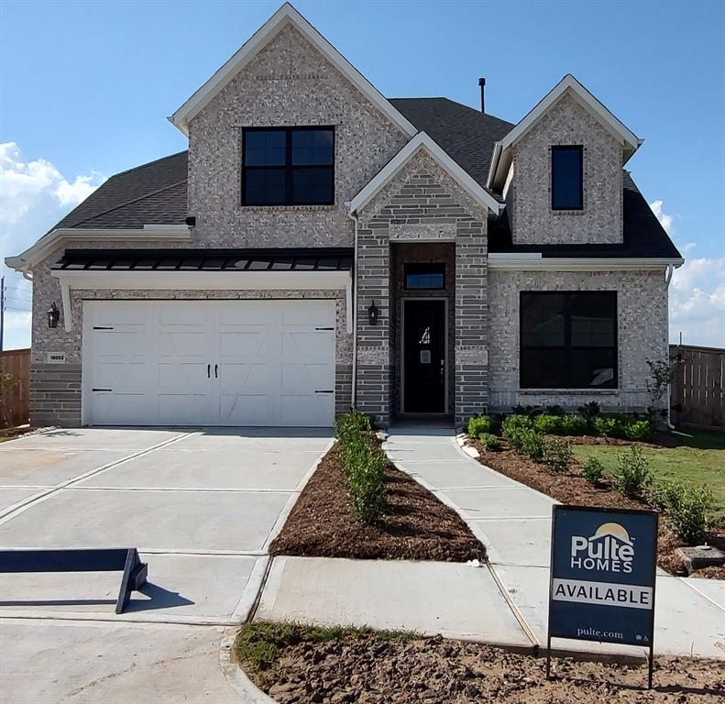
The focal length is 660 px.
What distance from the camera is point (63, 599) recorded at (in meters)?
4.65

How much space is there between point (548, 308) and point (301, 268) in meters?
5.18

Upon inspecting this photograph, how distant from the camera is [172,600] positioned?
15.0 ft

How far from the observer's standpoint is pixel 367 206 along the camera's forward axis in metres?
13.5

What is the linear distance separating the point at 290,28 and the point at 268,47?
62 cm

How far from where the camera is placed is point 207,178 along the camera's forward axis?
14.4 meters

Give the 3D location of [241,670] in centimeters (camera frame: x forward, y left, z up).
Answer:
(357, 66, -173)

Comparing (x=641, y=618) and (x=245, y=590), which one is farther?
(x=245, y=590)

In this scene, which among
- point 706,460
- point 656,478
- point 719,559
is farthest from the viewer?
point 706,460

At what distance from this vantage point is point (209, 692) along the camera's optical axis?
11.0 ft

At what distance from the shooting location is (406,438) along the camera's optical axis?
12.3 m

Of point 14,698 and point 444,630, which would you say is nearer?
point 14,698

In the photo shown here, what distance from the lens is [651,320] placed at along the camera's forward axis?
1346cm

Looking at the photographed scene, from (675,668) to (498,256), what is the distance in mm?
10398

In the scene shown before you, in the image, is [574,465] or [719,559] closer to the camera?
[719,559]

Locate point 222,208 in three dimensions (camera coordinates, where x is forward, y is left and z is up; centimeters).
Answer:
(1438, 307, 314)

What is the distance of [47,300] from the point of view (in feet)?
46.2

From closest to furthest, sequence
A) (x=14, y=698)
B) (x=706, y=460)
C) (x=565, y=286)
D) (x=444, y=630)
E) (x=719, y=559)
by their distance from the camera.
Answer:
(x=14, y=698) < (x=444, y=630) < (x=719, y=559) < (x=706, y=460) < (x=565, y=286)

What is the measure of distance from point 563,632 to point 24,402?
14.0m

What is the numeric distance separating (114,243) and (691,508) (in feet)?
41.0

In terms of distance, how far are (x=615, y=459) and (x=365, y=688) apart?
7754 millimetres

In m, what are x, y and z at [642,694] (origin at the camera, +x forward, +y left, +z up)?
(3.42, -1.45, -1.78)

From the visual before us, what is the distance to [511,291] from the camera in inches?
536
